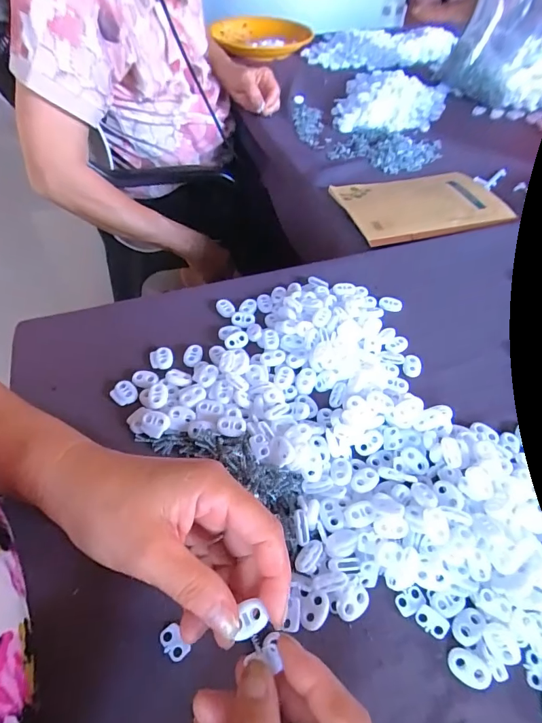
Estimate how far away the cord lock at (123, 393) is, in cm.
33.7
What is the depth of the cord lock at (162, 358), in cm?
35.8
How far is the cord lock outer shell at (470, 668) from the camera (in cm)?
23.1
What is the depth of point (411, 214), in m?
0.543
